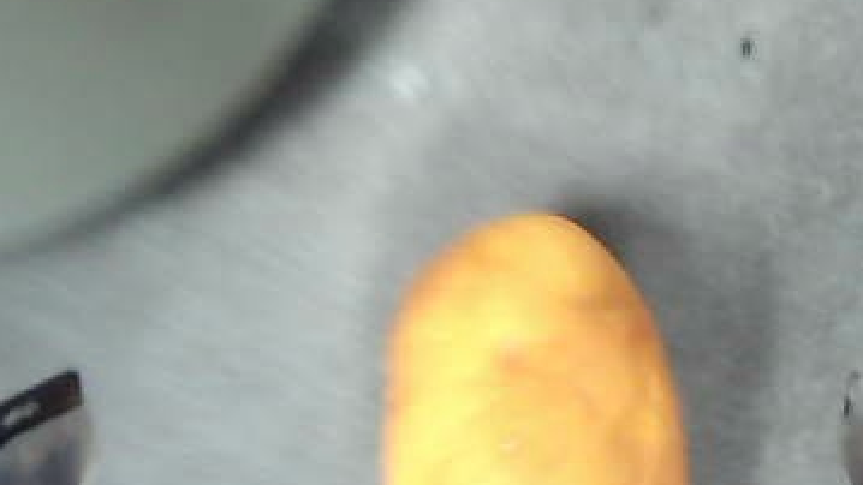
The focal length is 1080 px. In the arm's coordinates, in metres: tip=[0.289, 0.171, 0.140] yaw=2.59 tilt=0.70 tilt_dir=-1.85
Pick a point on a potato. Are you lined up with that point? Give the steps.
Potato: at (534, 447)
Where the gripper would land if it went straight down: (554, 444)
Gap right in the image ≈ -0.004 m
Gap up in the image ≈ 0.000 m
Image right, in the arm's axes = (cos(yaw), sin(yaw)) = (cos(2.59), sin(2.59)) = (-0.852, 0.524)
Image up, in the arm's axes = (-sin(yaw), cos(yaw)) = (-0.524, -0.852)
Move = gap right × image right + gap up × image up = -0.004 × (-0.852, 0.524) + 0.000 × (-0.524, -0.852) = (0.003, -0.002) m
Goal = tip + move = (0.289, 0.171) + (0.003, -0.002) = (0.292, 0.169) m
Length of the move = √(0.003² + (-0.002)²) = 0.004 m
Lined up (within 0.02 m)? 0.004 < 0.02, so yes
